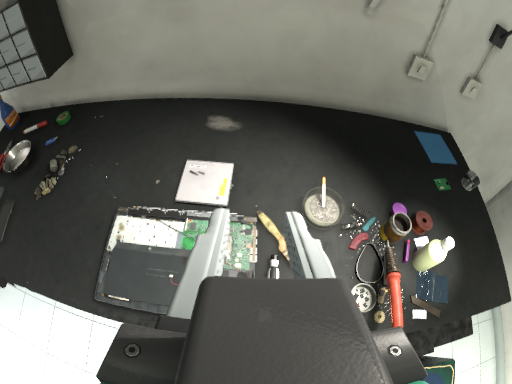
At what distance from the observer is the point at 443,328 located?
74.0 cm

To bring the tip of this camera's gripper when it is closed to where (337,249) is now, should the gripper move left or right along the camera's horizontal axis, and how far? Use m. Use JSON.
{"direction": "right", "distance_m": 0.187}

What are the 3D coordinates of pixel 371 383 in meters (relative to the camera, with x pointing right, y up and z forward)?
(0.016, -0.026, 0.024)

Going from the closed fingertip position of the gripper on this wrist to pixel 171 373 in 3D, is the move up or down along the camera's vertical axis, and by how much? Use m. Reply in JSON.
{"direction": "down", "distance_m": 0.021}

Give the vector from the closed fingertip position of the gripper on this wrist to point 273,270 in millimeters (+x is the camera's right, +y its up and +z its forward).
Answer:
(35, -140, 322)

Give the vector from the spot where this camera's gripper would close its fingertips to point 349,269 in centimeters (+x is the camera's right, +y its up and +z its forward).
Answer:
(21.0, -15.5, 34.9)

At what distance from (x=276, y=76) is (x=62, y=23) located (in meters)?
0.79

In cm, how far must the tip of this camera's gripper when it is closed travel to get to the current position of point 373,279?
46.6

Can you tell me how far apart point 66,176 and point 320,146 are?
31.02 inches

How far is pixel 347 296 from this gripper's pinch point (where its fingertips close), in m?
0.13

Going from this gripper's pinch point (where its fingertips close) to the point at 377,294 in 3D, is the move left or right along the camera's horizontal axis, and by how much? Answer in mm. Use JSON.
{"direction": "right", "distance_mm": 272}

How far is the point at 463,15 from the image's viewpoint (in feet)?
1.46

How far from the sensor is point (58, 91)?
2.511 feet

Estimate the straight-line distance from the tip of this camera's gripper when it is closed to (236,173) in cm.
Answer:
48.5

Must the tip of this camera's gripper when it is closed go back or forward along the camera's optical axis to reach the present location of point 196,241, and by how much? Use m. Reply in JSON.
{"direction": "back", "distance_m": 0.047}

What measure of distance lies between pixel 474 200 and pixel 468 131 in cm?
42.1

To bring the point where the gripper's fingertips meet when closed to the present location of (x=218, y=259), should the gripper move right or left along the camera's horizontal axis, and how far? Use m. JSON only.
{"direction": "left", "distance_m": 0.017}

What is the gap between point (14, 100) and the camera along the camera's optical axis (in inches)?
29.79

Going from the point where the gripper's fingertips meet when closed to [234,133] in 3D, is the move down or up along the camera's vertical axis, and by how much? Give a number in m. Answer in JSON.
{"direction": "up", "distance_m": 0.195}

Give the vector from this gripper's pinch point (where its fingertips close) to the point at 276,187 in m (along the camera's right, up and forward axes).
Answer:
(0.051, 0.031, 0.460)
